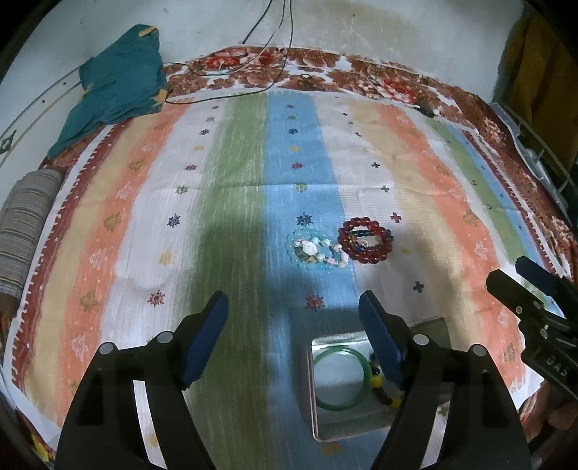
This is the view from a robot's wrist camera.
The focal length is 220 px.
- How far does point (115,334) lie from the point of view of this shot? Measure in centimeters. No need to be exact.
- Roughly 19 centimeters from the viewpoint.
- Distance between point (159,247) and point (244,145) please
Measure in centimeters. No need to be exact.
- Approximately 24 centimeters.
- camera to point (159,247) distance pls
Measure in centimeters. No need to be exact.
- Looks like 26 centimeters.
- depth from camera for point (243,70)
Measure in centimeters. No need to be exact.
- 60 centimeters or so.
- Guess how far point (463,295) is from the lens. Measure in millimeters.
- It's roughly 252 millimeters from the lens.
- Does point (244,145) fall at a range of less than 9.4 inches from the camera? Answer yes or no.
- no
